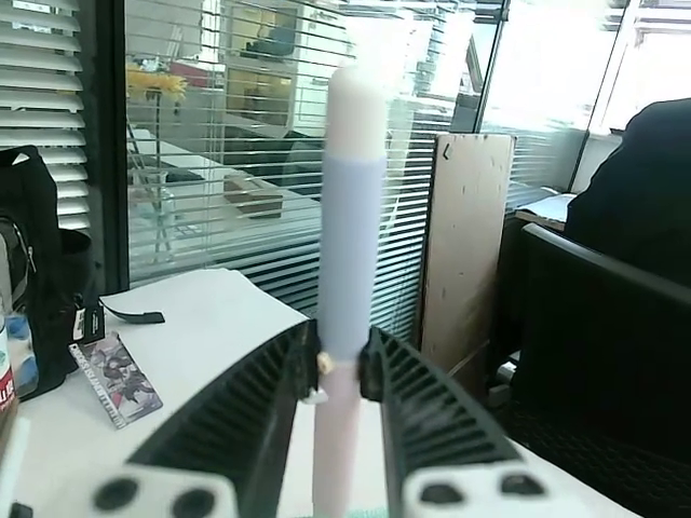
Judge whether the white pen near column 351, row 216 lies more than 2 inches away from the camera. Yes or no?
Yes

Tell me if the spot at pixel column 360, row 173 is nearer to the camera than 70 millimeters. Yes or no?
No

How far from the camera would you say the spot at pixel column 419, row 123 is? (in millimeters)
1312

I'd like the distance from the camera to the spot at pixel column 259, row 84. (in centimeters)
87.6

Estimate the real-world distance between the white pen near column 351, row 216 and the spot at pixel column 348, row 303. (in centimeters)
2.1

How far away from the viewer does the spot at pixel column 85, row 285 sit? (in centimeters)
51.0

